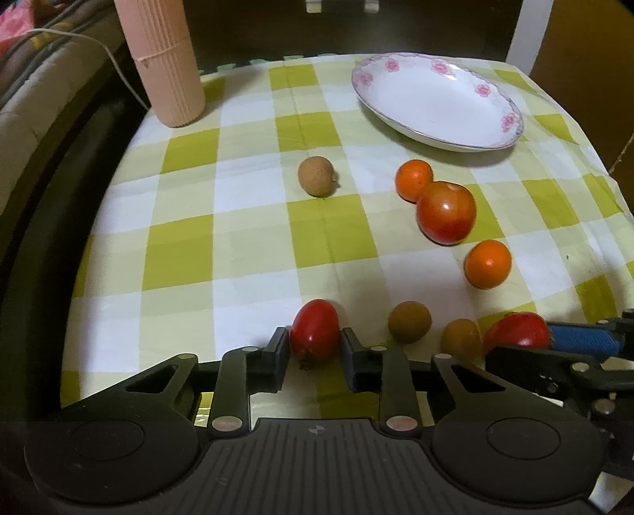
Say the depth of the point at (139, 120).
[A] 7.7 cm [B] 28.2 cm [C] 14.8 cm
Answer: B
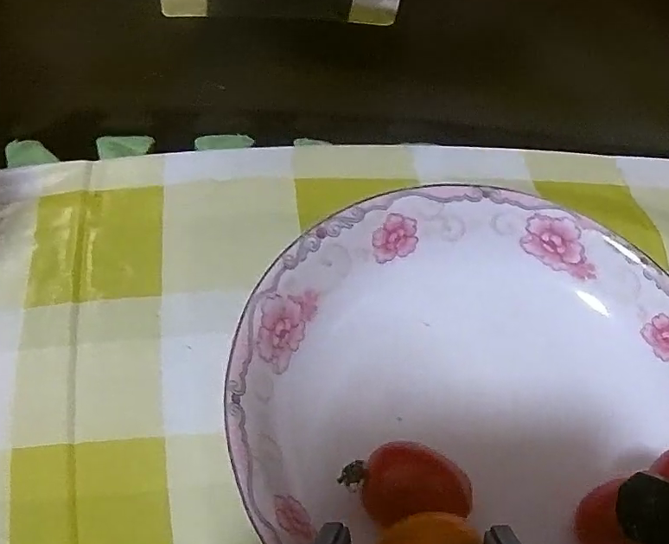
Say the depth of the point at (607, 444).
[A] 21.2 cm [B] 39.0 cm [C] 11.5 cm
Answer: A
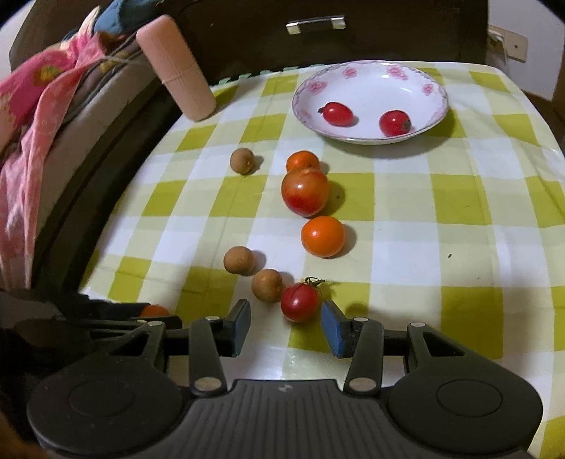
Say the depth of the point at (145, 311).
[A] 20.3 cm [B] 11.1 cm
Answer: A
